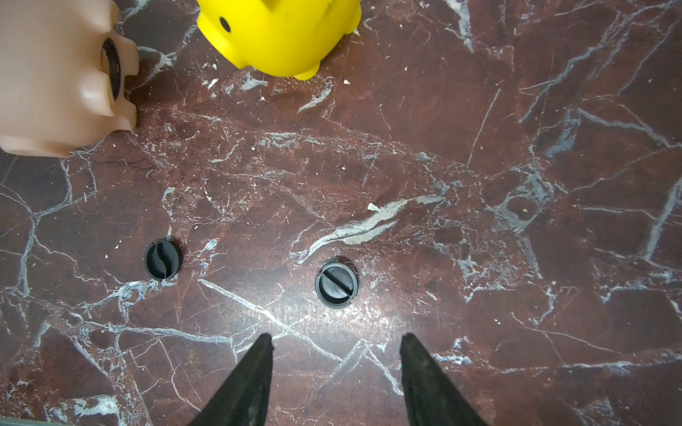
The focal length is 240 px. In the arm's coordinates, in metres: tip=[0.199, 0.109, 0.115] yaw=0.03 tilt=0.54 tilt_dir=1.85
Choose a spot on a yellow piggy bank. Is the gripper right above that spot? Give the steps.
Yellow piggy bank: at (278, 36)
Spot straight below the gripper: (354, 284)
Offset right in the picture ≈ -0.040 m
Offset up in the picture ≈ 0.147 m
Picture right, in the arm's axes = (cos(yaw), sin(yaw)) = (cos(0.03), sin(0.03)) = (1.000, 0.030)
Picture up, in the arm's axes = (-sin(yaw), cos(yaw)) = (-0.030, 1.000)
Move = offset right × picture right + offset up × picture up = -0.040 × (1.000, 0.030) + 0.147 × (-0.030, 1.000) = (-0.044, 0.146) m
Goal = tip + move = (0.199, 0.109) + (-0.044, 0.146) = (0.155, 0.255) m
Length of the move = √((-0.044)² + 0.146²) = 0.152 m
Lined up (within 0.02 m)? 0.152 ≥ 0.02, so no
